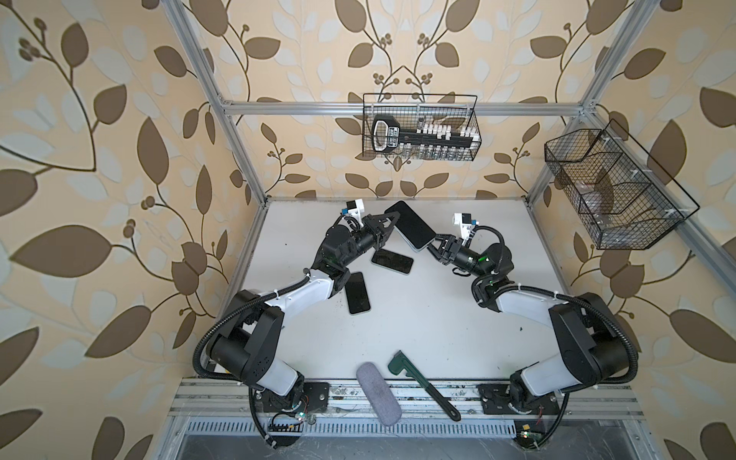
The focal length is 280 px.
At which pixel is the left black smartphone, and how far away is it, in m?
(356, 290), 0.951 m
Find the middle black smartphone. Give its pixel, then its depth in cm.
(379, 254), 104.6 cm
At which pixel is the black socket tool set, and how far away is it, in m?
(426, 141), 0.850 m
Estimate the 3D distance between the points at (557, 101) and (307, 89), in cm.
81.4
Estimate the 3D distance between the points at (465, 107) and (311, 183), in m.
0.668
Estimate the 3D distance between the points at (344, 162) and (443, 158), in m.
0.406
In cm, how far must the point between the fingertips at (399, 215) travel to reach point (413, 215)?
3.7
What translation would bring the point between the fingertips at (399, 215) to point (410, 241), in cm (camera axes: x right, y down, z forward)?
2.6, 6.9, -4.3
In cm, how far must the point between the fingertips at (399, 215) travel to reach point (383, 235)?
8.7
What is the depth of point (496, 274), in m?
0.641
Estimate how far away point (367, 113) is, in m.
0.930
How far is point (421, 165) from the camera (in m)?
1.131
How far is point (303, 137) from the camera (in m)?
1.033
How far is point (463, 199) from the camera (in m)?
1.248
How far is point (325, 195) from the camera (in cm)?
125.6
